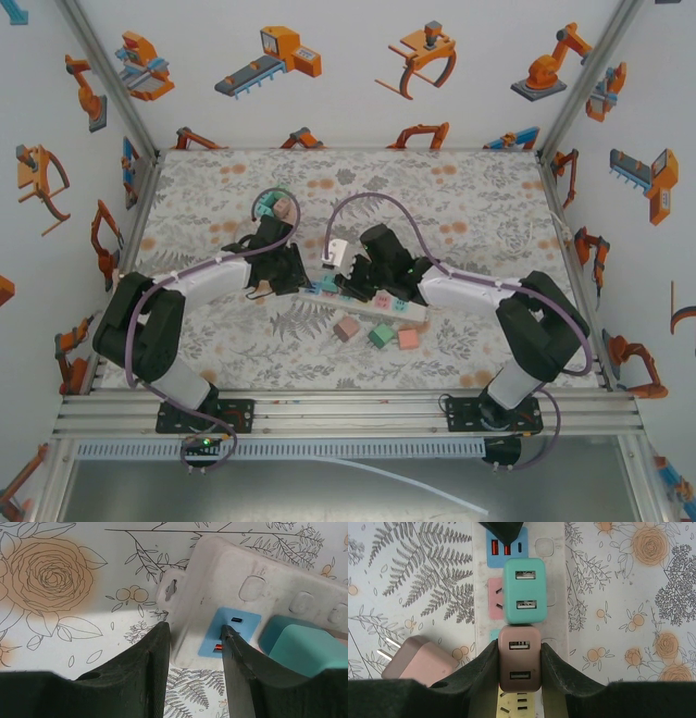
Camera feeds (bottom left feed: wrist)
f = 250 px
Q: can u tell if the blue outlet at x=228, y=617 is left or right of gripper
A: I'm going with right.
